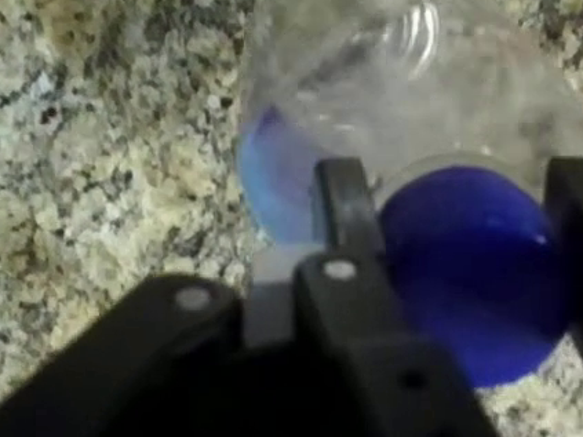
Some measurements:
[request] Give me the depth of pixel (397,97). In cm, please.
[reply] 19.6
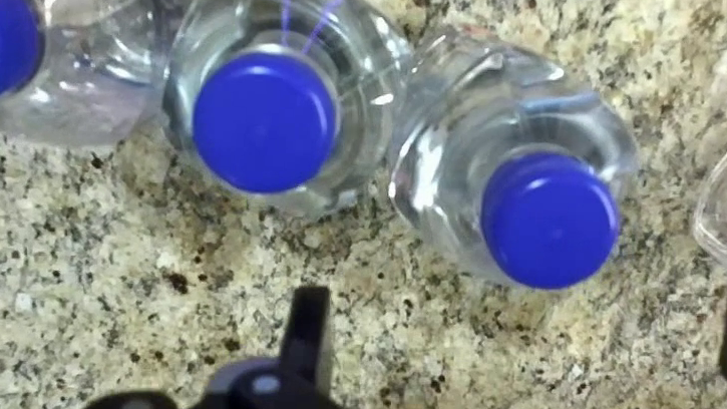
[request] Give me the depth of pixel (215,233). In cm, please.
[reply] 35.3
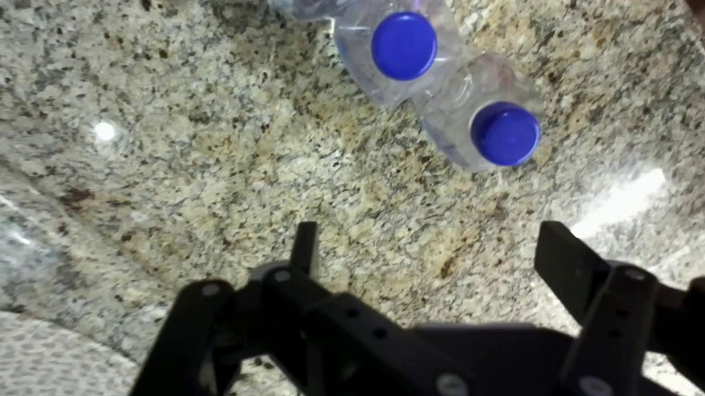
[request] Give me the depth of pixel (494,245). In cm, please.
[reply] 42.2
